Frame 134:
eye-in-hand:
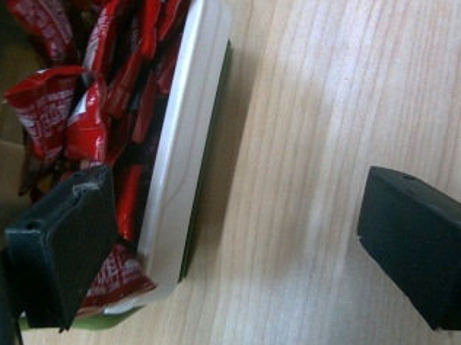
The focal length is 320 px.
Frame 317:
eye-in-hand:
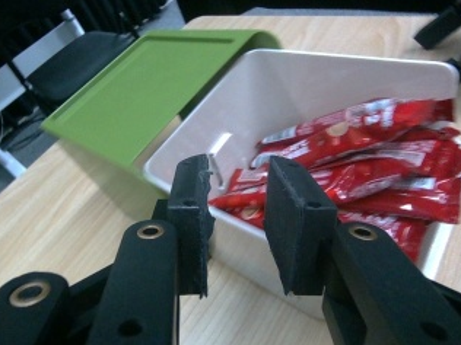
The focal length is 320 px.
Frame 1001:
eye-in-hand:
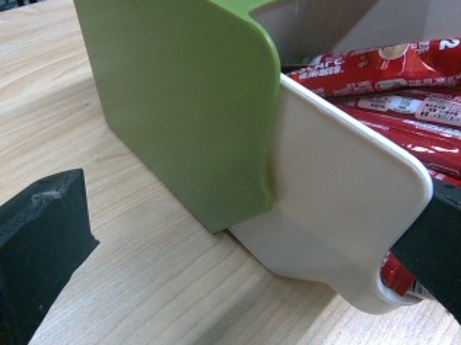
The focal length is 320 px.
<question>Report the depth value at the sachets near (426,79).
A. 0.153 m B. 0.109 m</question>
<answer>A</answer>
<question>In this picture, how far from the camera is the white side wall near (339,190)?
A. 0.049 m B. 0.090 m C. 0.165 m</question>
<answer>B</answer>
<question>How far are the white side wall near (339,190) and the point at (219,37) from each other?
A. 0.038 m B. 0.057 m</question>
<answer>B</answer>
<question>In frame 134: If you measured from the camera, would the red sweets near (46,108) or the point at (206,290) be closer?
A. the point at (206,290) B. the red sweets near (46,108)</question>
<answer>B</answer>
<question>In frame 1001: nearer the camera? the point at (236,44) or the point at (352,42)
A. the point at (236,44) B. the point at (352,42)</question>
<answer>A</answer>
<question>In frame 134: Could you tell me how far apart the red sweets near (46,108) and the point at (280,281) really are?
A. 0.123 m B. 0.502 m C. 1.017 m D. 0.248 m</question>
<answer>A</answer>
